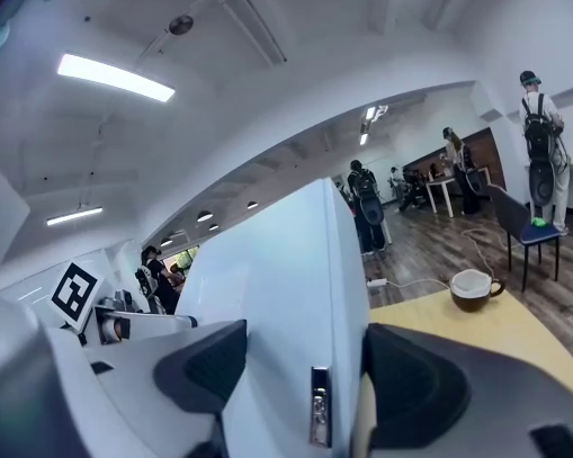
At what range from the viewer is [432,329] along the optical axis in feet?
0.873

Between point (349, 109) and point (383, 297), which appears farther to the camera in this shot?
point (349, 109)

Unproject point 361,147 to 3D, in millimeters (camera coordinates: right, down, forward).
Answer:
(2936, -3301, 6053)

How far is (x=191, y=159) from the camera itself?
10.099ft

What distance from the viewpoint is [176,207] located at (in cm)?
347.1

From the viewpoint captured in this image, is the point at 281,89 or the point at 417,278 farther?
the point at 281,89

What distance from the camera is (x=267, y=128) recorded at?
2.484 meters

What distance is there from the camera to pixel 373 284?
1.725 metres

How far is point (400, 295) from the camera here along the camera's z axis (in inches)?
53.55

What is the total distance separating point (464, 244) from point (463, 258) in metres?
0.394

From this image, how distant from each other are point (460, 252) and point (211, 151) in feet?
13.593

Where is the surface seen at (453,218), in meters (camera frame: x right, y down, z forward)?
(3.207, -0.255, 2.390)

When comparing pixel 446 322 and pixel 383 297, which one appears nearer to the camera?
pixel 446 322

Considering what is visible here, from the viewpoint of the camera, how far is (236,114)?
2601 millimetres

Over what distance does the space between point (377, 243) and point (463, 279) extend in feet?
8.571

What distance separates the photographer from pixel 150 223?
13.048ft

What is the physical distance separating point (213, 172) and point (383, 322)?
3.300 meters
